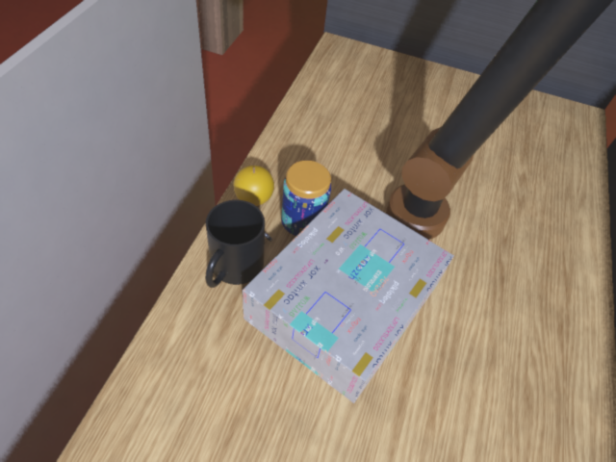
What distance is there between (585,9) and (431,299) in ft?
1.353

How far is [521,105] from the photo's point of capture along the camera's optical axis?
1.024 m

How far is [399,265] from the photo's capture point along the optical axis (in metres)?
0.657

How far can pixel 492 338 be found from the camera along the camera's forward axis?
2.274ft

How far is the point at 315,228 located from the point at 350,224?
0.051 meters

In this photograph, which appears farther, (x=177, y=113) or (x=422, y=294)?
(x=177, y=113)

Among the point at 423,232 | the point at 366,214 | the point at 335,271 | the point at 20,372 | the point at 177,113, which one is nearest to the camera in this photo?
the point at 335,271

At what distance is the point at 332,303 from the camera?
613 millimetres

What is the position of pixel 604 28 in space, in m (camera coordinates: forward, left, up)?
(0.955, -0.577, 0.394)

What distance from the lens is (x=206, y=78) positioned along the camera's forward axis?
2.444 meters

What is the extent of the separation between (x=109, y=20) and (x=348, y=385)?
30.61 inches

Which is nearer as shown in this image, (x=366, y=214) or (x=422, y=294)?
(x=422, y=294)

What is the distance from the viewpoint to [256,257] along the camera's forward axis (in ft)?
2.217

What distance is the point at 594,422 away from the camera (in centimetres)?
63.4

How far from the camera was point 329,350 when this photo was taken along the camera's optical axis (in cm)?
57.5

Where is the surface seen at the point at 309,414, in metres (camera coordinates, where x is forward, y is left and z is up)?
(0.608, -0.002, -0.227)

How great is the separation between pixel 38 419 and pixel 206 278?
0.773 meters
